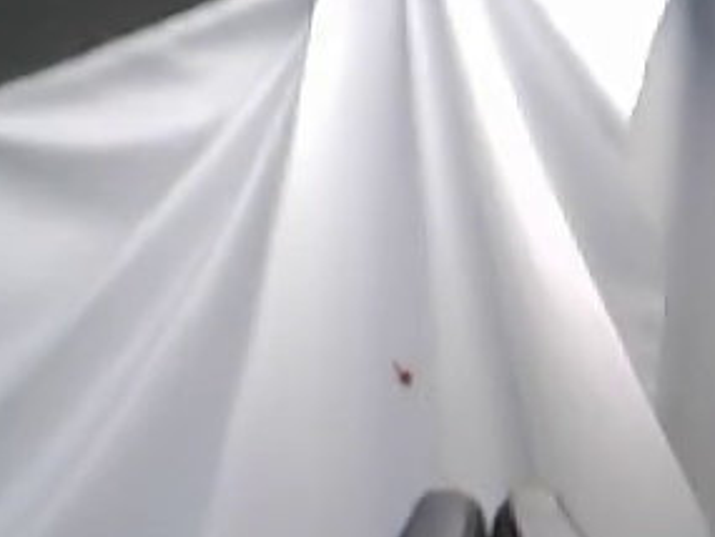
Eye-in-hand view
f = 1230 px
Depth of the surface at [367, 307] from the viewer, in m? 0.741
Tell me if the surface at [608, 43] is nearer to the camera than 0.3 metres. No.
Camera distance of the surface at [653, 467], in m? 0.673
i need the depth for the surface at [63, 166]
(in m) 0.846
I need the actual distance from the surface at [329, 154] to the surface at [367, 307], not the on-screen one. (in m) 0.098
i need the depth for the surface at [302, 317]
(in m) 0.750
